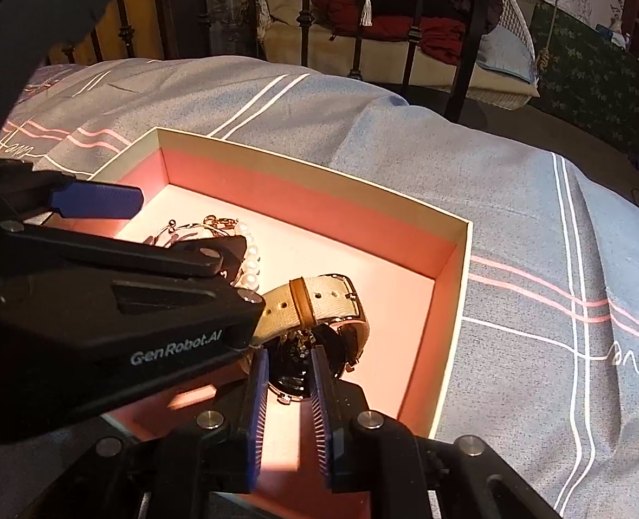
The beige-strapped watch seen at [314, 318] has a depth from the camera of 106mm.
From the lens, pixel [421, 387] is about 127mm away.
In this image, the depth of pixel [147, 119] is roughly 247mm.
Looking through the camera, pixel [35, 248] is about 57mm away.
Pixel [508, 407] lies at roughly 138mm from the camera.
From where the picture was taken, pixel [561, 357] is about 157mm away.
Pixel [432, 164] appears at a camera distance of 253mm.
